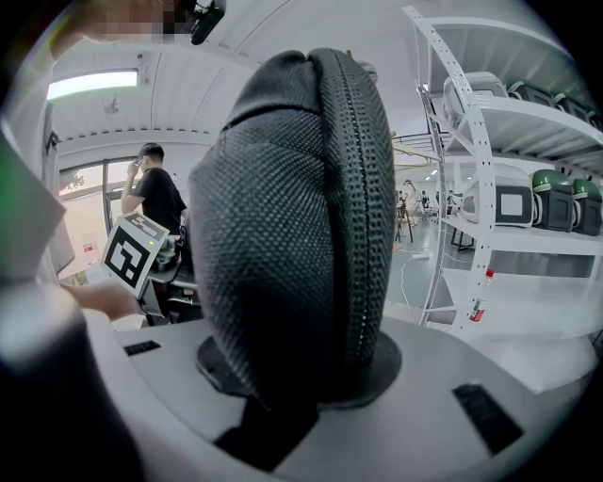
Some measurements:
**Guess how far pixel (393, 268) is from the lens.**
1.60 m

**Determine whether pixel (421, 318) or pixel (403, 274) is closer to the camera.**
pixel (421, 318)

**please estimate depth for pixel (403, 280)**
1.31 m

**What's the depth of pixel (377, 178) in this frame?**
0.05 m

